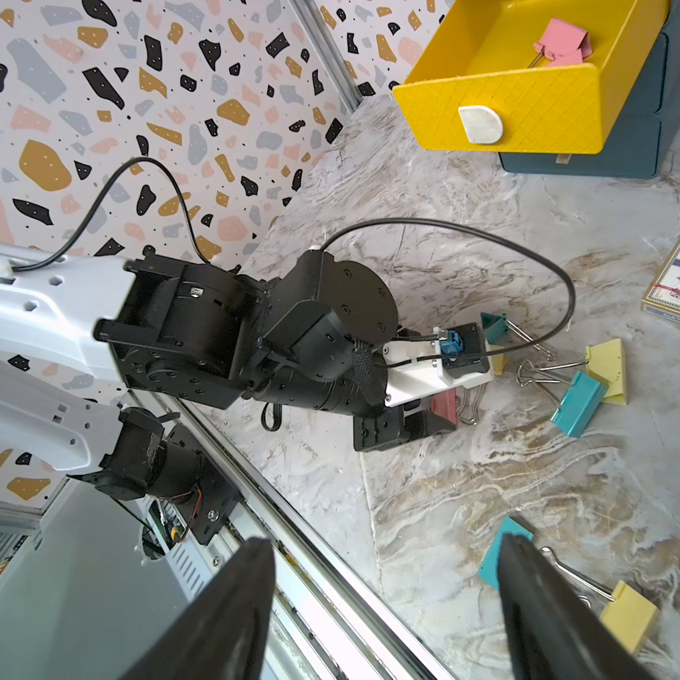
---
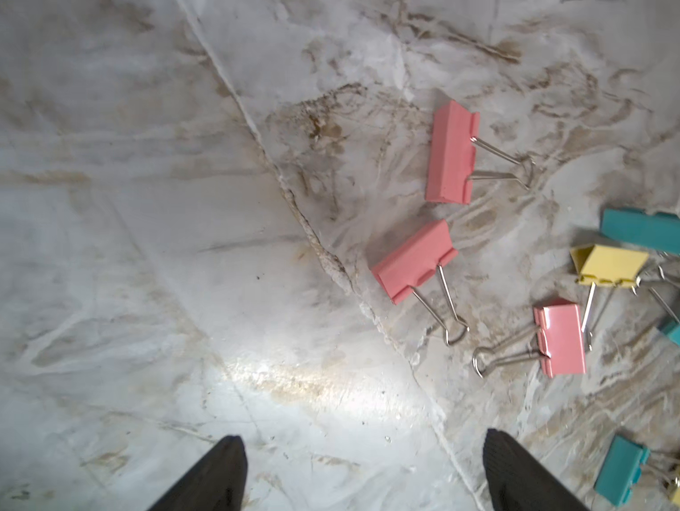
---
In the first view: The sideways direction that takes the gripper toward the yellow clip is right.
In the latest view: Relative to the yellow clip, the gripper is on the left.
